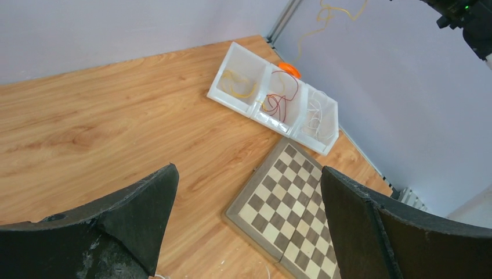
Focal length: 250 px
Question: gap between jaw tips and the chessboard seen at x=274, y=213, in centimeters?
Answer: 41.4 cm

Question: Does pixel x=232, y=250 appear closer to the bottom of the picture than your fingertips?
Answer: yes

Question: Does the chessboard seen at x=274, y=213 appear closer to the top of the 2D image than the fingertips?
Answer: no

